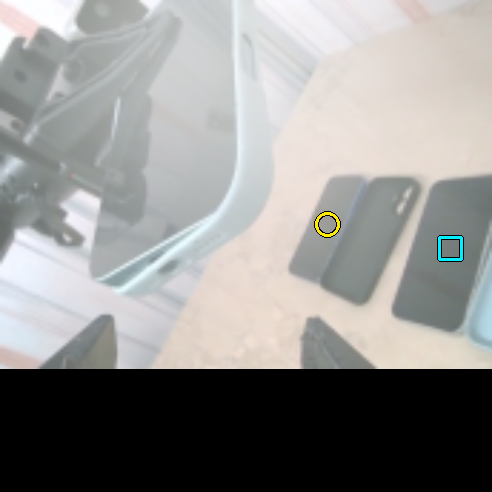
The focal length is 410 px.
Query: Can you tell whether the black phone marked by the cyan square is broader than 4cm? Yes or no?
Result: yes
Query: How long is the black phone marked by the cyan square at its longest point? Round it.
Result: The real-world length of the black phone marked by the cyan square comes to approximately 15cm.
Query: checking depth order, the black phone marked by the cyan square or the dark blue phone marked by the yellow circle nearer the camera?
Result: Of the black phone marked by the cyan square and the dark blue phone marked by the yellow circle, the shallower in depth is the black phone.
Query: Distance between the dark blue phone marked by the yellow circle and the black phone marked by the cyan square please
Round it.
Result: The estimated distance from the black phone marked by the cyan square to the dark blue phone marked by the yellow circle is 17cm.
